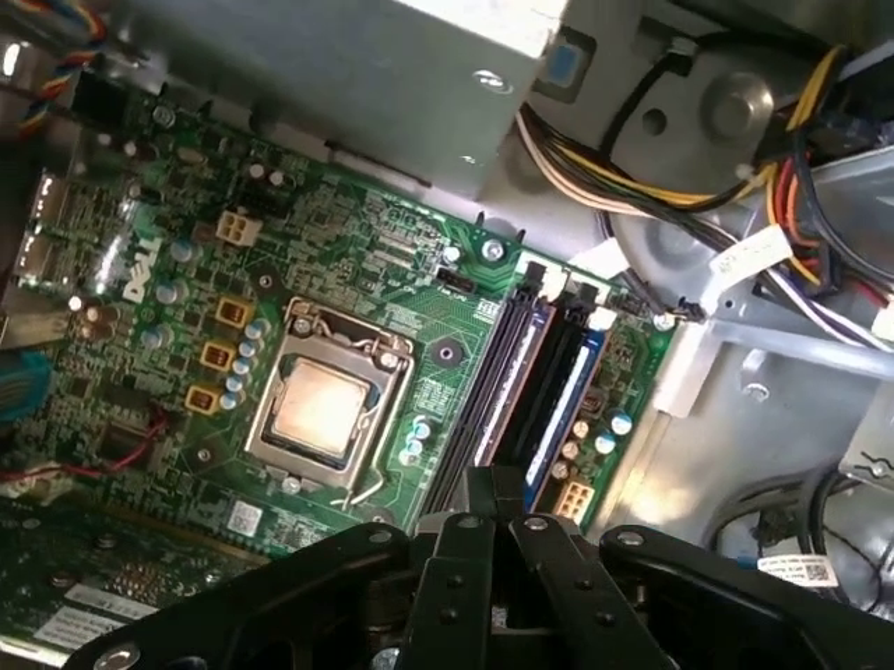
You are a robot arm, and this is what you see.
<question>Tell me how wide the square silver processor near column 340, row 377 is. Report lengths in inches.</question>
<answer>2.0 in.</answer>
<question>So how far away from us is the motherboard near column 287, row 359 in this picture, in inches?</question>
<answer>8.4 in.</answer>
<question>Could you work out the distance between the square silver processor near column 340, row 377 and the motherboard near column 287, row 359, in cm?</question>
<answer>2.2 cm.</answer>
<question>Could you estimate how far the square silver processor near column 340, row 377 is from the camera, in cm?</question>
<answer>21.2 cm.</answer>
